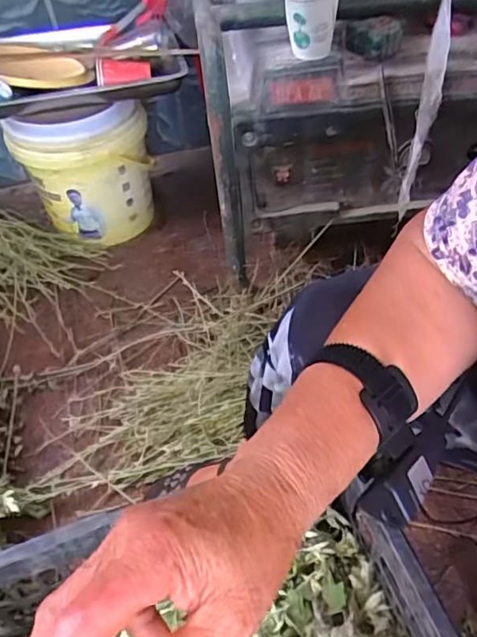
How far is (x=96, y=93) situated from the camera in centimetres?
107.1

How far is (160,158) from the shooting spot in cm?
152.4

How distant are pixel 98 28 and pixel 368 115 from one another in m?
0.752

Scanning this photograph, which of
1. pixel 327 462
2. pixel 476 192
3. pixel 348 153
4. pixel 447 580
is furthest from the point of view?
pixel 348 153

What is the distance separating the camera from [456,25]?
0.799m

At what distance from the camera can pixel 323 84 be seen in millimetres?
773

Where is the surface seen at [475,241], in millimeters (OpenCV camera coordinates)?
(138, -45, 313)

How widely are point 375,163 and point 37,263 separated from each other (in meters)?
0.735

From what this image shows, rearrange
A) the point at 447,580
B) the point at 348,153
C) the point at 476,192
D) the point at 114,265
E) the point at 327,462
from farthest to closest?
the point at 114,265 → the point at 348,153 → the point at 447,580 → the point at 476,192 → the point at 327,462

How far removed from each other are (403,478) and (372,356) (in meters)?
0.074

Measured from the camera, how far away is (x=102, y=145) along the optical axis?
1120 millimetres

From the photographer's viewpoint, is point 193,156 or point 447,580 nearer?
point 447,580

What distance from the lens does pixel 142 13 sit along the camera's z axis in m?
1.147

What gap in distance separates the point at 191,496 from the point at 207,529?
0.024 metres

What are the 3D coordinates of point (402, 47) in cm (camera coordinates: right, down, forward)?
(23.2, -38.2, 77.0)

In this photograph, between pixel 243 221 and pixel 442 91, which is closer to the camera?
pixel 442 91

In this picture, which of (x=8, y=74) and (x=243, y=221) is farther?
(x=8, y=74)

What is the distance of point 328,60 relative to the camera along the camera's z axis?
76.8 cm

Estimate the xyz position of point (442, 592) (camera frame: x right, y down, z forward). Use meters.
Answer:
(0.270, 0.362, 0.705)

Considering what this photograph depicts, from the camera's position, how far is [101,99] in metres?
1.082

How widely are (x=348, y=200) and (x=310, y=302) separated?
20.76 inches

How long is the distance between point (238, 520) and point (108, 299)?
37.34 inches

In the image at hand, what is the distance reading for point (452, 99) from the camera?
0.794 meters
